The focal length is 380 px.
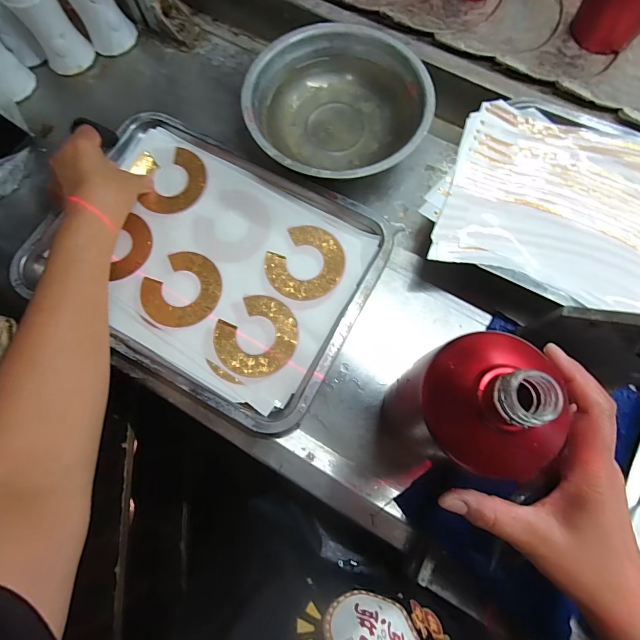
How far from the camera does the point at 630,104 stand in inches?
16.71

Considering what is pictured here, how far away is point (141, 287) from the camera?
40.1cm

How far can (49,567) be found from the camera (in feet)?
0.751

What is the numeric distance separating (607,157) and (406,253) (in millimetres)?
216

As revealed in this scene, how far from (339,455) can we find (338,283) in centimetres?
17.1

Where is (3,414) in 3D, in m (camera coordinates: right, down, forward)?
(-0.214, 0.064, 0.254)

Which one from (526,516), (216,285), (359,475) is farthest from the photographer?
(216,285)

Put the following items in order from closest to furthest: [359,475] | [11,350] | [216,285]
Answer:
[11,350] < [359,475] < [216,285]

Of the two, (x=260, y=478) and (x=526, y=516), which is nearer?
(x=526, y=516)

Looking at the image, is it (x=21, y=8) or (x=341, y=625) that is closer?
(x=341, y=625)

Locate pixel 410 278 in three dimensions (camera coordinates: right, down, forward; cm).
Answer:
(9.8, -4.5, 40.8)

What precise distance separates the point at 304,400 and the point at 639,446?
1.013ft

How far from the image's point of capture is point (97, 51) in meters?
0.498

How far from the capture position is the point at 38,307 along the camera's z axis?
0.295m

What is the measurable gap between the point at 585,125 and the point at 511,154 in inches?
3.47

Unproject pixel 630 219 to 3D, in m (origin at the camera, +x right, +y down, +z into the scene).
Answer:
(0.300, -0.097, 0.363)

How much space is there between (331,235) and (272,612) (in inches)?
12.97

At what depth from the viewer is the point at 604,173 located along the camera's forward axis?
376mm

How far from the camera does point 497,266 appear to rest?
34.5cm

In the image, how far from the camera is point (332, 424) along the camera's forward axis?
0.367m

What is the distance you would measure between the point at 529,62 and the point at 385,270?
11.99 inches

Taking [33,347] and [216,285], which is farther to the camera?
[216,285]

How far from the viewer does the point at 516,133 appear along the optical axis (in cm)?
38.7
